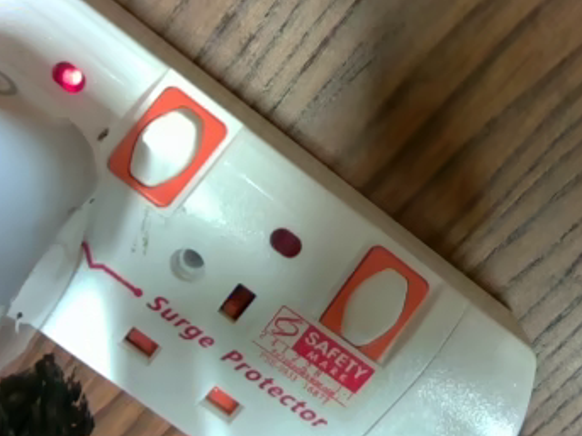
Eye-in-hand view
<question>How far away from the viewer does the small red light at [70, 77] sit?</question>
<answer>The depth is 11.0 cm.</answer>
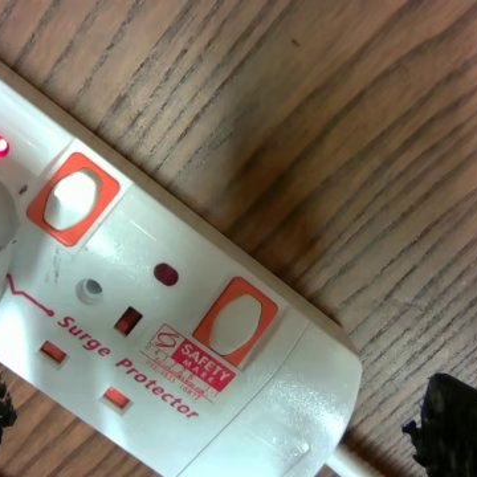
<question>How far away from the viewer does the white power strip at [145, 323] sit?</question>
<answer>The depth is 11.7 cm.</answer>
